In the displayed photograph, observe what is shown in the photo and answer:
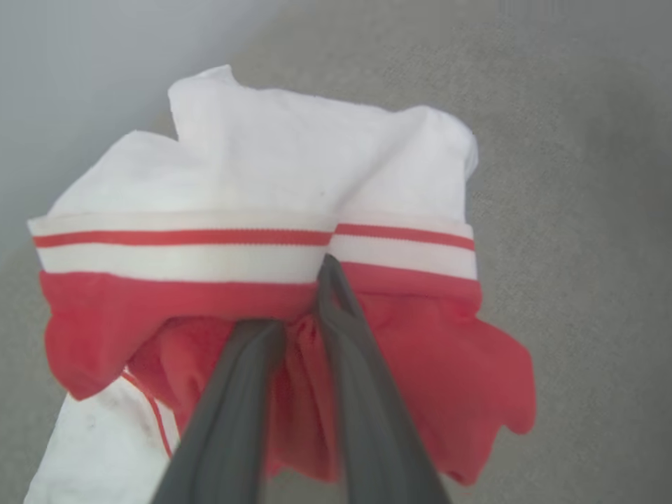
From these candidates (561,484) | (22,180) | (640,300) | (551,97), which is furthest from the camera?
(22,180)

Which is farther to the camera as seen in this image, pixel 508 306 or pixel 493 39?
pixel 493 39

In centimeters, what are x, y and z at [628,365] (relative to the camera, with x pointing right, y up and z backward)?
(20.3, -7.9, -24.5)

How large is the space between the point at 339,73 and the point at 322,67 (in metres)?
0.02

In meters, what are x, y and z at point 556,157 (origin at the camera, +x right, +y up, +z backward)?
(0.182, 0.078, -0.289)

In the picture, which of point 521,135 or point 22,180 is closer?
point 521,135

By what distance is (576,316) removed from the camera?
249 millimetres

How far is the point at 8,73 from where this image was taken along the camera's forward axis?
12.52 inches

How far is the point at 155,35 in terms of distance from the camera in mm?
430

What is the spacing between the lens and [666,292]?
0.873ft

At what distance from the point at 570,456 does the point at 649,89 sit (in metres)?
0.34

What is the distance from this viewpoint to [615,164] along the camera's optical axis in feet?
0.97

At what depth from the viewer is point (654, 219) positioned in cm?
28.4

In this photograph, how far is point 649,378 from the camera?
244mm

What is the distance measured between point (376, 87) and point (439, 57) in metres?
0.07

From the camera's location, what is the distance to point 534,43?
335mm

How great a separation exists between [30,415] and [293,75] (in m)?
0.34

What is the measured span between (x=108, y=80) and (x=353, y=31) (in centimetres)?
32.5

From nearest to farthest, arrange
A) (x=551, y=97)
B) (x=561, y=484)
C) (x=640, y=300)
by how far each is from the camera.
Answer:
(x=561, y=484)
(x=640, y=300)
(x=551, y=97)

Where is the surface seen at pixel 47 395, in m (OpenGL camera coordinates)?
(-0.192, -0.096, -0.213)

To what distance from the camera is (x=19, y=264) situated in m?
0.25

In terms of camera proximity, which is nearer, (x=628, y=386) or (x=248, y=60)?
(x=628, y=386)

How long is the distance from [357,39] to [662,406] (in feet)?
1.27
